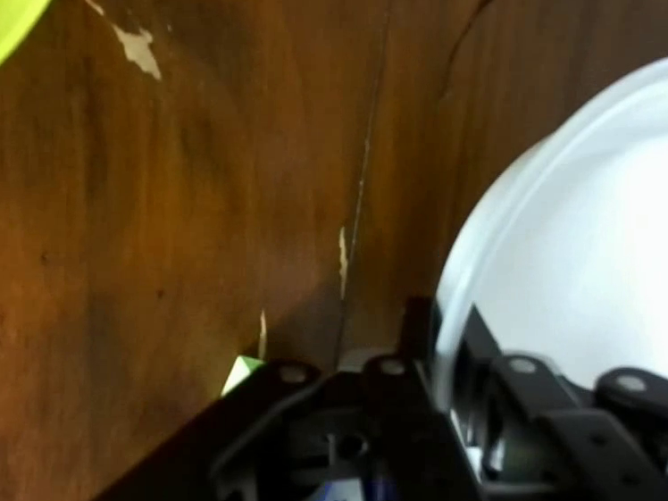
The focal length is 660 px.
the spot at (48, 39) vs the plate located at (649, 237) nearer camera: spot at (48, 39)
lens-to-spot at (211, 385) distance (cm): 20.6
farther-by the spot at (480, 407) vs the spot at (225, 488) (cm): 4.2
lens-to-spot at (71, 200) distance (cm): 16.9
